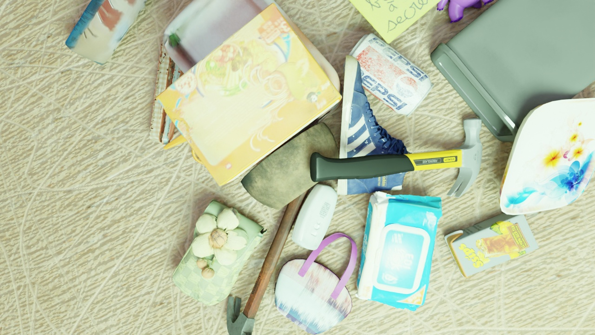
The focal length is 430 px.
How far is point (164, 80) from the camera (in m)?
0.74
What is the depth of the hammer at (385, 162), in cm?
64.4
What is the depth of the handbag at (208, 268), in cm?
73.4
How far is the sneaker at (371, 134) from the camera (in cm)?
68.0
